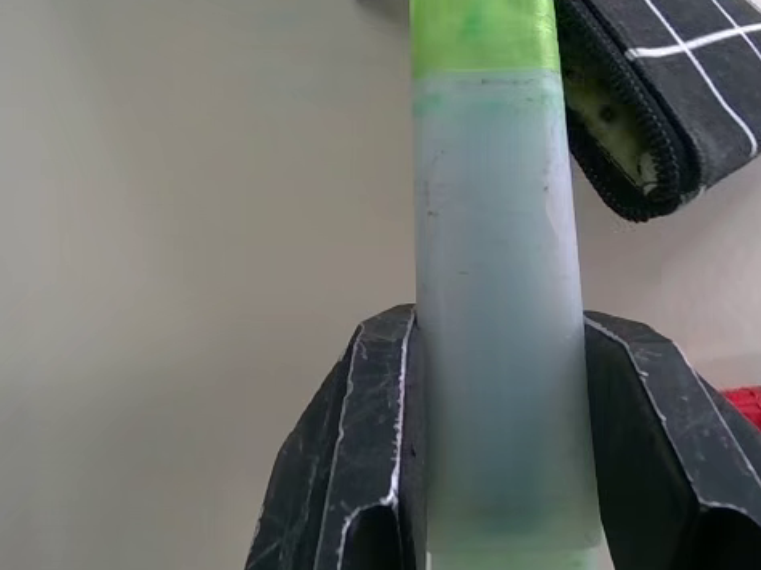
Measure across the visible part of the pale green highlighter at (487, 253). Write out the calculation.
Physical size ≈ 2.2 cm
Opposite edges: (418, 257), (575, 250)
Size in the image = sqrt((575 - 418)^2 + (257 - 250)^2) = 157 px
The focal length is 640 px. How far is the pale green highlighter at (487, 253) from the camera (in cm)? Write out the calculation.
Depth = focal length * physical size / size in the image = 640 * 2.2 / 157 = 9.0 cm
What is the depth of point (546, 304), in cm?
8.6
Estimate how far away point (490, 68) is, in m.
0.092
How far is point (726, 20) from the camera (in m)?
0.190
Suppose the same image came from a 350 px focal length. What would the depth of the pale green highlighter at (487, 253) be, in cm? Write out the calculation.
Depth = focal length * physical size / size in the image = 350 * 2.2 / 157 = 4.9 cm
